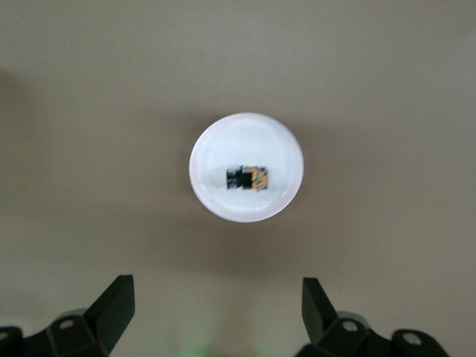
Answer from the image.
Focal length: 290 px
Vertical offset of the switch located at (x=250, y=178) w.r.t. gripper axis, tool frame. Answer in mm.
up: 26 mm
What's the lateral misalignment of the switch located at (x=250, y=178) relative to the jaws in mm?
right: 30 mm
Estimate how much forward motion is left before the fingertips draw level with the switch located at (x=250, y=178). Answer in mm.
about 306 mm
